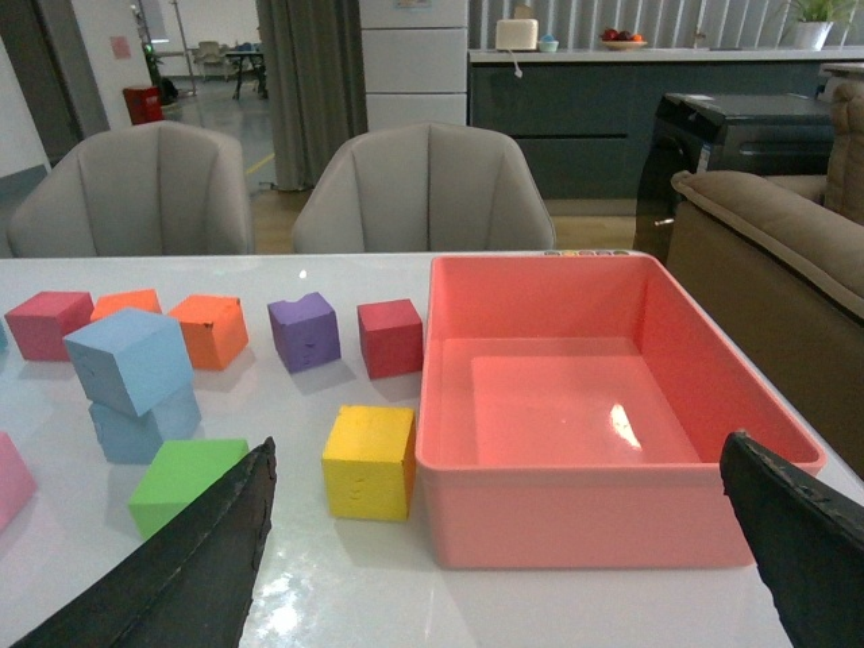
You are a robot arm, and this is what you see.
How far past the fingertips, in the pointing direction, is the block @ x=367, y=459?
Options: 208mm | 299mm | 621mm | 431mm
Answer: 208mm
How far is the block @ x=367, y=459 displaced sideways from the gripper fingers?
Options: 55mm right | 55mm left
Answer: 55mm left
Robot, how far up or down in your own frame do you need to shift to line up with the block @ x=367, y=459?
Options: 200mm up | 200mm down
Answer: 200mm down
